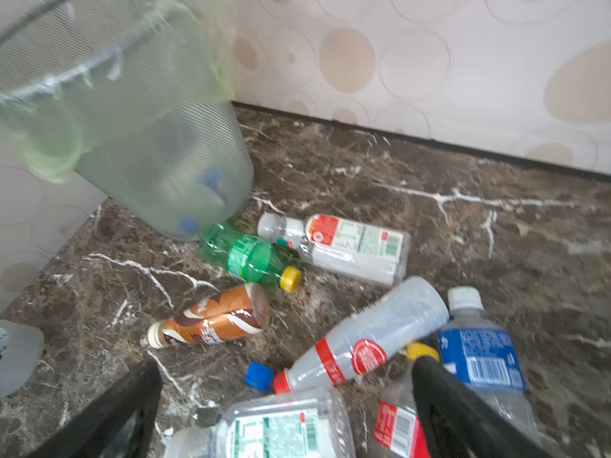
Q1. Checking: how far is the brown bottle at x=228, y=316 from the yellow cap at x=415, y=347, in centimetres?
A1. 20.7 cm

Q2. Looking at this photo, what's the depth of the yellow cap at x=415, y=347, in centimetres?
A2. 27.3 cm

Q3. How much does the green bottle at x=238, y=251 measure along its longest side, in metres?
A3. 0.157 m

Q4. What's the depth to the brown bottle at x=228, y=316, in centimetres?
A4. 30.9 cm

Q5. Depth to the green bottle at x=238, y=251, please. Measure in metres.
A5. 0.352 m

